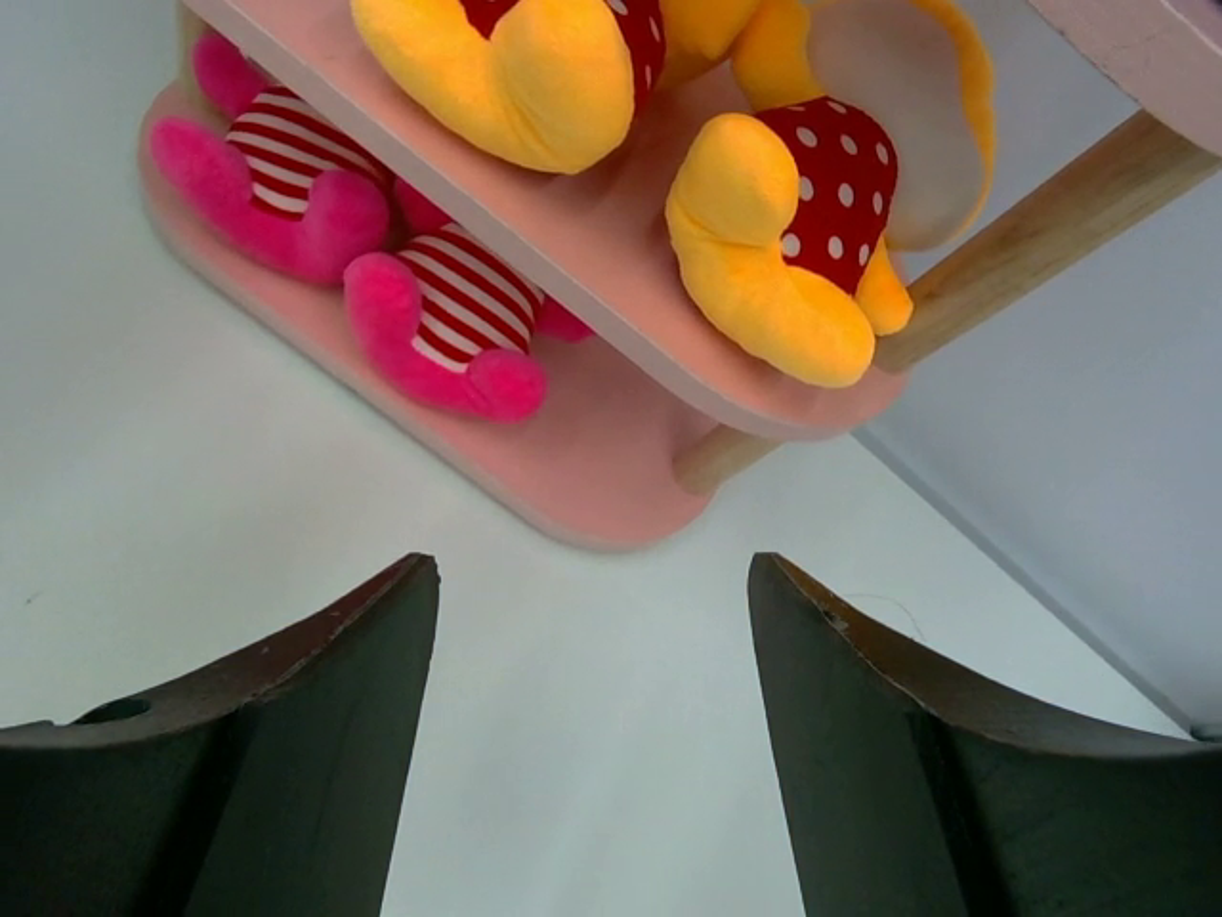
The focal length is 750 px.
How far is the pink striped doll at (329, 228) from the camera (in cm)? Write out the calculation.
Physical size ≈ 20.4 cm
Edges: (199, 124), (542, 398)
Size in the image = √((542 - 199)² + (398 - 124)²) = 439 px
Distance from the camera = focal length · physical size / size in the image = 750 · 20.4 / 439 = 34.9 cm
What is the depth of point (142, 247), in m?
0.40
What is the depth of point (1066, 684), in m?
0.60
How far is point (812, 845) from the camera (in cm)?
10.6
